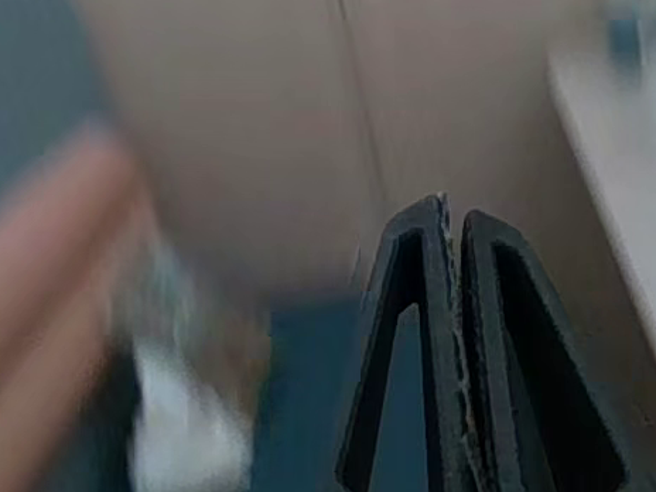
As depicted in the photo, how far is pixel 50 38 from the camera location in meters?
1.393

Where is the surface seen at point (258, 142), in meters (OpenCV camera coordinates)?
(-0.118, -0.178, 1.599)

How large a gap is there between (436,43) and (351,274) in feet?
1.454

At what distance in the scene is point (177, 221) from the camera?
1673mm

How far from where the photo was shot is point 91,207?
1.241m

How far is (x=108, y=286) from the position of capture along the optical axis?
1.211 m

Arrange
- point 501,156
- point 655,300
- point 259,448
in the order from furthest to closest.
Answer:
point 501,156 > point 259,448 > point 655,300

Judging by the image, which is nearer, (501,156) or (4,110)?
(4,110)

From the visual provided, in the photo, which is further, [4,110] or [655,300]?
[4,110]

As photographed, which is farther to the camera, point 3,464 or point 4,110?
point 4,110

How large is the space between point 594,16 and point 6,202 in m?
0.930

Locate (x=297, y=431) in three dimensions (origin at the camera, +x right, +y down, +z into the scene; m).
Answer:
(-0.040, 0.252, 1.245)

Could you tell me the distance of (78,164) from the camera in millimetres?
1288

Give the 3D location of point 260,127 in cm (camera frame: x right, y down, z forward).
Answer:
(-11.2, -20.1, 158.5)

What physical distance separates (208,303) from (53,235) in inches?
10.05

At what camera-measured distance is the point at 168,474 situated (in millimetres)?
1126

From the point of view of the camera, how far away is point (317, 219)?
1659 mm

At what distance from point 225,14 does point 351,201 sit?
38.3cm

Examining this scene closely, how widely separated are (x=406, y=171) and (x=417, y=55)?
0.205 m

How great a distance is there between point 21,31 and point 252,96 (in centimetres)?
39.3

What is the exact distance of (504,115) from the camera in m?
1.546

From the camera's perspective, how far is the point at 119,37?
5.020 feet

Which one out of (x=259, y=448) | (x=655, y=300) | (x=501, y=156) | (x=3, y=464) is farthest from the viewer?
(x=501, y=156)
